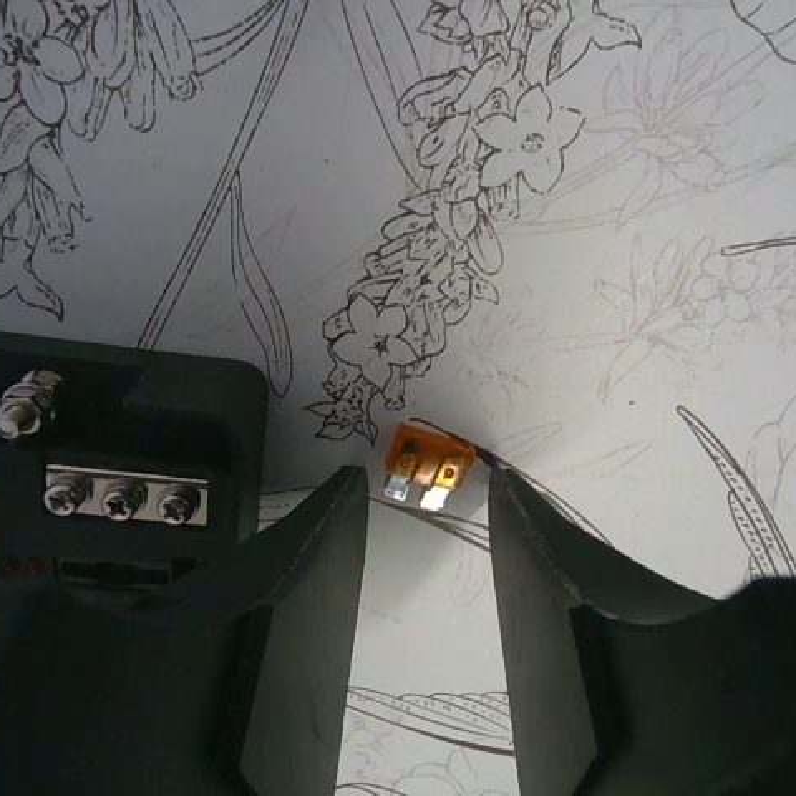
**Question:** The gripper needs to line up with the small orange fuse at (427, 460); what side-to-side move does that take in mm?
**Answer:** 5 mm right

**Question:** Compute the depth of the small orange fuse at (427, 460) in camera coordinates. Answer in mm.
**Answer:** 152 mm

